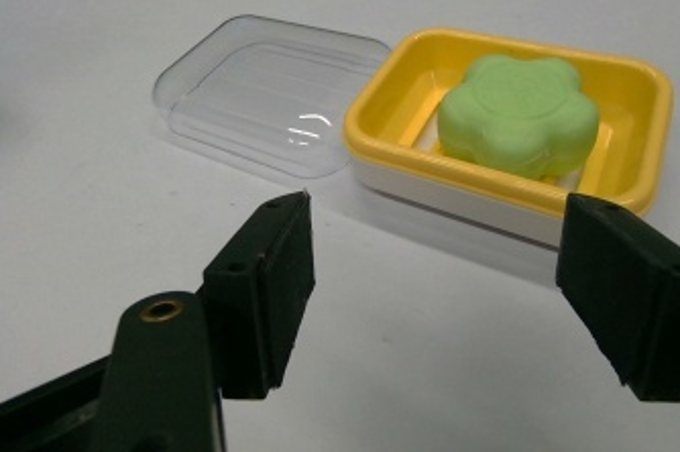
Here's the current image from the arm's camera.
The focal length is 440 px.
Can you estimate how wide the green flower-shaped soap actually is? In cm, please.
6.2 cm.
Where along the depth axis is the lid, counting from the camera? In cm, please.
27.3 cm.
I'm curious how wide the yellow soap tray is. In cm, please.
12.8 cm.
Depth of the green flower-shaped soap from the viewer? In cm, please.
17.1 cm.
